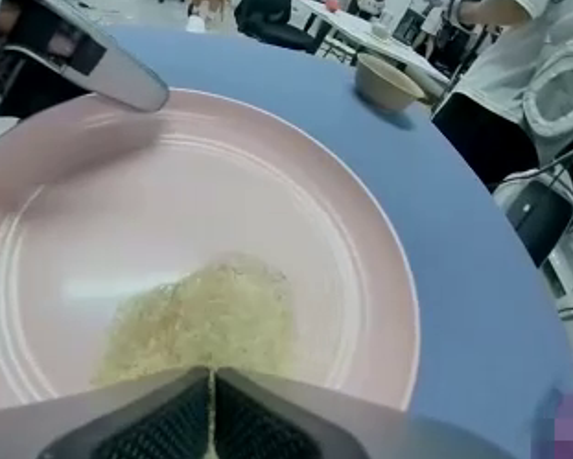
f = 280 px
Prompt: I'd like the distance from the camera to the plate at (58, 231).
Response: 4.6 in

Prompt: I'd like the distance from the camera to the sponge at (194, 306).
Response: 4.5 in

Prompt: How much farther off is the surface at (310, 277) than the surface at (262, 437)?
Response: 3.6 in

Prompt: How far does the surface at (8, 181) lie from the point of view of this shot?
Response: 4.0 in

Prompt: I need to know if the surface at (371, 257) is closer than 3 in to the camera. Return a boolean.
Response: false

